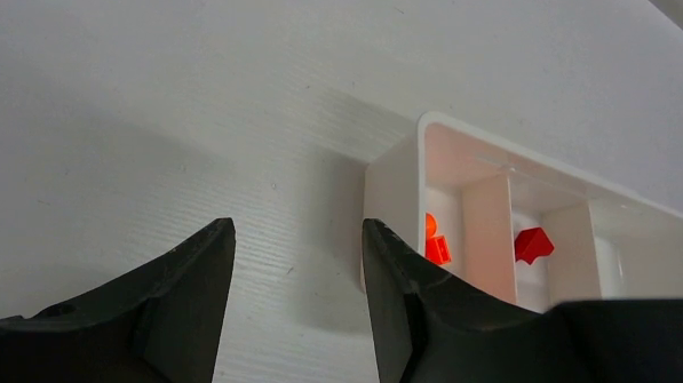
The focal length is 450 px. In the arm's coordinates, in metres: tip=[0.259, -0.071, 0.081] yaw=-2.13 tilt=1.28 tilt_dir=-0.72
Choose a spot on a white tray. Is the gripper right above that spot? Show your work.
White tray: pixel (487, 189)
Where the gripper would land: (228, 264)
Error right in the image ~ 0.158 m
Error up in the image ~ 0.055 m
Image right, in the arm's axes = (cos(yaw), sin(yaw)) = (cos(-2.13), sin(-2.13)) = (-0.531, -0.848)
Image up, in the arm's axes = (-sin(yaw), cos(yaw)) = (0.848, -0.531)
Move = error right * image right + error up * image up = 0.158 * (-0.531, -0.848) + 0.055 * (0.848, -0.531) = (-0.037, -0.163) m
Goal = tip + move = (0.259, -0.071) + (-0.037, -0.163) = (0.222, -0.234) m
Distance to move = sqrt((-0.037)**2 + (-0.163)**2) = 0.167 m
Lined up (within 0.02 m)? 0.167 >= 0.02, so no
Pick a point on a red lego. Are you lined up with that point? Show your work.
Red lego: pixel (533, 244)
Where the gripper would land: (228, 264)
Error right in the image ~ 0.206 m
Error up in the image ~ 0.027 m
Image right, in the arm's axes = (cos(yaw), sin(yaw)) = (cos(-2.13), sin(-2.13)) = (-0.531, -0.848)
Image up, in the arm's axes = (-sin(yaw), cos(yaw)) = (0.848, -0.531)
Move = error right * image right + error up * image up = 0.206 * (-0.531, -0.848) + 0.027 * (0.848, -0.531) = (-0.086, -0.189) m
Goal = tip + move = (0.259, -0.071) + (-0.086, -0.189) = (0.173, -0.260) m
Distance to move = sqrt((-0.086)**2 + (-0.189)**2) = 0.208 m
Lined up (within 0.02 m)? 0.208 >= 0.02, so no
